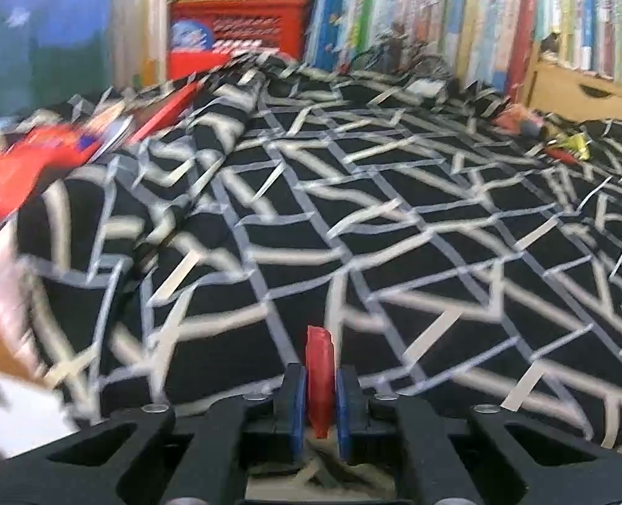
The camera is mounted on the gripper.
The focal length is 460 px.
range to the surface at (130, 298) (mm):
288
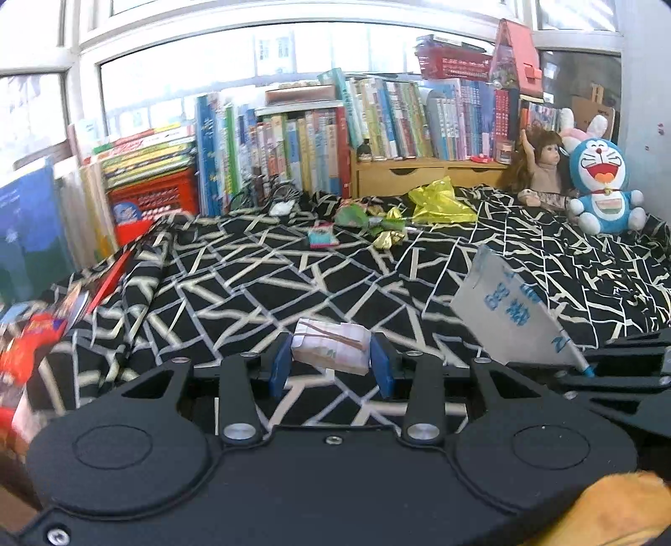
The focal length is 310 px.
range to the surface at (336, 89) (mm):
671
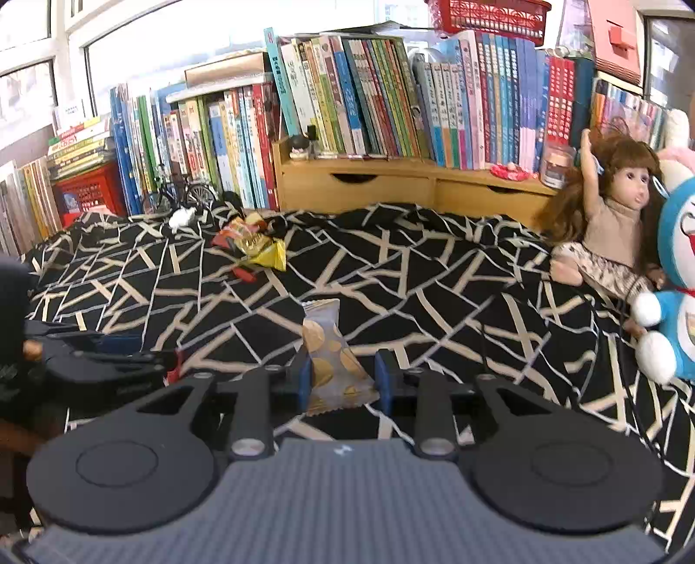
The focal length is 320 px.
range to the surface at (591, 122) (mm):
350
